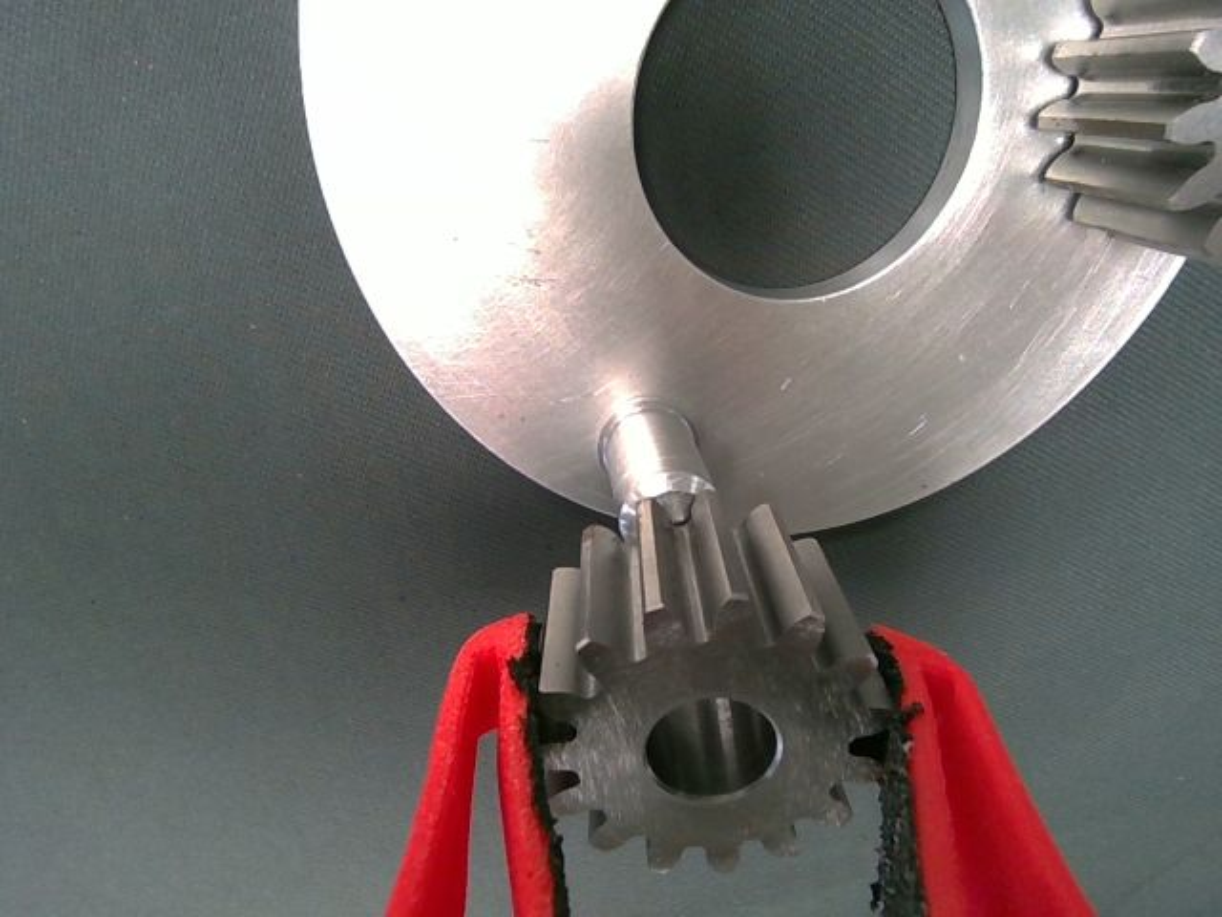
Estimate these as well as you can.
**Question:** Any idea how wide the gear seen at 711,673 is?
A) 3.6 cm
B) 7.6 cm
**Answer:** A

